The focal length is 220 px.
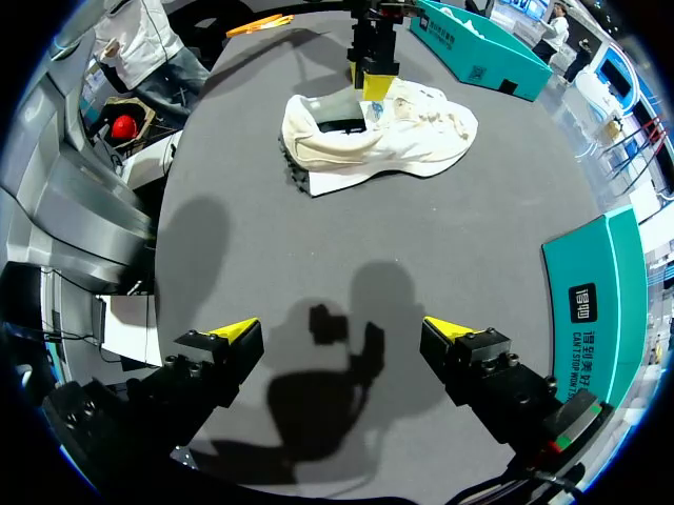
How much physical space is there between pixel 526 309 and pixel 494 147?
0.924 feet

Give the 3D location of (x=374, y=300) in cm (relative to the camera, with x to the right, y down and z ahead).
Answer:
(4.0, 6.5, 24.5)

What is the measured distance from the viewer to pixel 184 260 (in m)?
0.263

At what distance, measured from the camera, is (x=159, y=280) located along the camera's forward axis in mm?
254

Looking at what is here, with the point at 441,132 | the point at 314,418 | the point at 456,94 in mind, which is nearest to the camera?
the point at 314,418

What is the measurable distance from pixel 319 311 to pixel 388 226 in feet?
0.428

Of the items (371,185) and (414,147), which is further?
(371,185)

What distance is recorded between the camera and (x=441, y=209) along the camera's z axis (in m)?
0.274

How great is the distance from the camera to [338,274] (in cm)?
25.5

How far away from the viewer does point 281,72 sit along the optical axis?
0.373m

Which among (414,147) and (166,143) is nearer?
(414,147)

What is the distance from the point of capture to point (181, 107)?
0.872 metres

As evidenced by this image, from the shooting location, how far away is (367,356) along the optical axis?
0.228m

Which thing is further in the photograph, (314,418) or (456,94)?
(456,94)

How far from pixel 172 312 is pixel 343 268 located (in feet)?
0.832

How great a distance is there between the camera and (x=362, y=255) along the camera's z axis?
26.0 cm

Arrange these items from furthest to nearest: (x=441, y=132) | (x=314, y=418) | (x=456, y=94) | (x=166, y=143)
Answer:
(x=166, y=143) > (x=456, y=94) > (x=441, y=132) > (x=314, y=418)

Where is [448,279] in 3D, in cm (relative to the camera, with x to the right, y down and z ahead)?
(13.4, 4.4, 24.9)

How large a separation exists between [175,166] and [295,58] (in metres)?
0.369

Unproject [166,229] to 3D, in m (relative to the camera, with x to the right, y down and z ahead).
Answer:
(-0.273, -0.021, 0.276)

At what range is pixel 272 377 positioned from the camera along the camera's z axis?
0.221 m

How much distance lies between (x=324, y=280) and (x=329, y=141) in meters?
0.155

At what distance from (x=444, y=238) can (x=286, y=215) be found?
0.670 feet
